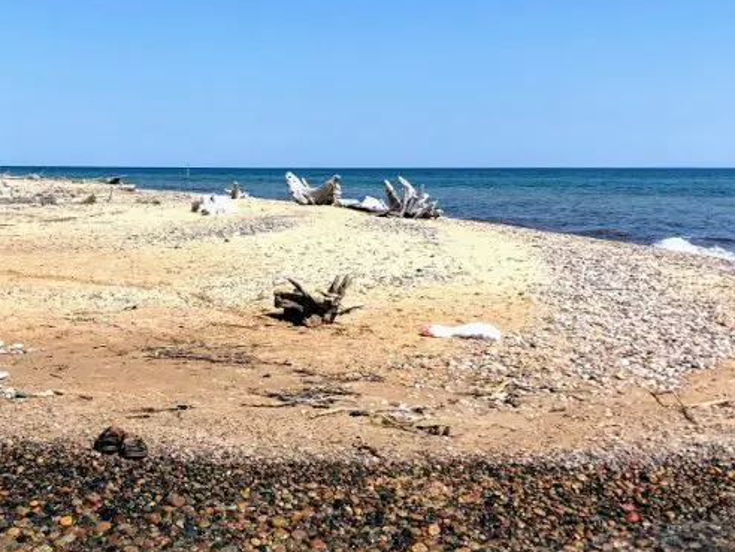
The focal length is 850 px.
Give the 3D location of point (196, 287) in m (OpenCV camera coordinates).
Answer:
(-3.25, 0.23, 15.81)

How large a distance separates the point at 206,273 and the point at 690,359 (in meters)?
9.18

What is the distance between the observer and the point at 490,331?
503 inches

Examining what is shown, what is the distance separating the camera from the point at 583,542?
6779 millimetres

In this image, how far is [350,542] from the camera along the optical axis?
6.38 meters

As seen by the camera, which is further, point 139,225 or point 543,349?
point 139,225

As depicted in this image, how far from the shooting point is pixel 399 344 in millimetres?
12208

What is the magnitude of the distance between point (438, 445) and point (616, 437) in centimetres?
192

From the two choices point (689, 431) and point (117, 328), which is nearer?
point (689, 431)

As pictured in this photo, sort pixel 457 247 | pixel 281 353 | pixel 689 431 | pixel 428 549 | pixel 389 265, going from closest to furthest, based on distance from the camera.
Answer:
pixel 428 549, pixel 689 431, pixel 281 353, pixel 389 265, pixel 457 247

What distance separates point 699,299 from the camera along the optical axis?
672 inches

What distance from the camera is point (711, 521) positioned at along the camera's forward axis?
24.5 ft

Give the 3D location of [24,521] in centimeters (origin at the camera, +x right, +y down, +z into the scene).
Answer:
(-263, 189, 621)

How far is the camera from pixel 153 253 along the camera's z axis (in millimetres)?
19943

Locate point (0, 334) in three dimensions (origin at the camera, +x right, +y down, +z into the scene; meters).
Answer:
(-5.34, 0.85, 11.77)

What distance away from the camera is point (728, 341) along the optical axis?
45.3 feet

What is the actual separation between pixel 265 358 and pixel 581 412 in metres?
3.96

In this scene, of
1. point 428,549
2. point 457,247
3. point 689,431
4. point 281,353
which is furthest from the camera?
point 457,247

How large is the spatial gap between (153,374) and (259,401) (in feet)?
5.43

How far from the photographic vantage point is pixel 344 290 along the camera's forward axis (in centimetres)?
1399

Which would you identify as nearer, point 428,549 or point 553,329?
point 428,549

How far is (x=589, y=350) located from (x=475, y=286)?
4.51 metres

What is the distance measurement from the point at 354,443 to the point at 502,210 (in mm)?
46918
